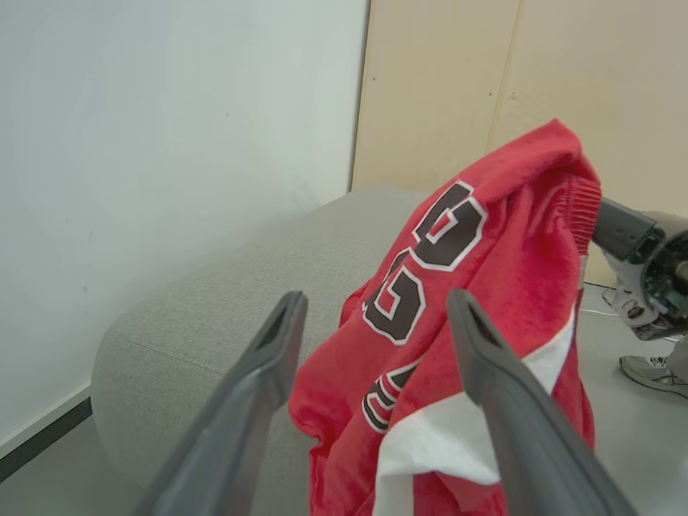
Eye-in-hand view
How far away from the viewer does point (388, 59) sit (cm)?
Roughly 143.8 cm.
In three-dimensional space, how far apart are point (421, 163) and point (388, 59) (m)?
Roughly 0.436 m.
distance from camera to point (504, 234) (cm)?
It's roughly 15.8 cm from the lens.
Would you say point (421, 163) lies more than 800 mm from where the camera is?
Yep.
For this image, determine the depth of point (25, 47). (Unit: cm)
Approximately 48.8 cm.
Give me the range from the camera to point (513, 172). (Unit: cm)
It's 16.0 cm away.
